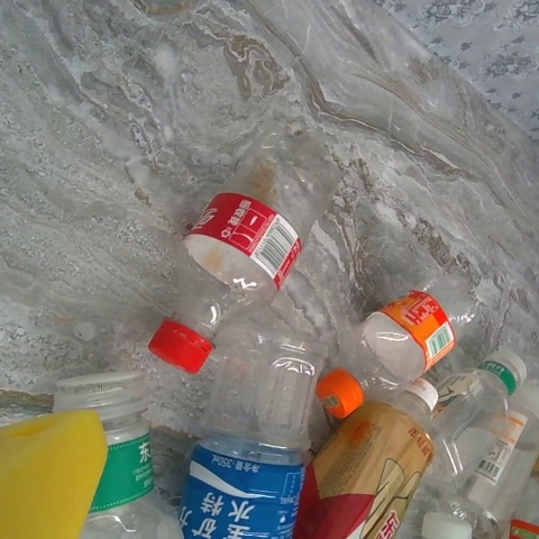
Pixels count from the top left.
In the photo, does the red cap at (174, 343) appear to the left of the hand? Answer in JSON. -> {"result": true}
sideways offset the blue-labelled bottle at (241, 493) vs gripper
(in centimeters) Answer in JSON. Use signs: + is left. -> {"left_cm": 4.0}
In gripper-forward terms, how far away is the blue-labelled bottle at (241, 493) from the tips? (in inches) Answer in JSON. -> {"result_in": 3.2}
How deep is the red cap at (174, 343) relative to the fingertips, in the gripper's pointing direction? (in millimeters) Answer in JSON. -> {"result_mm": 116}
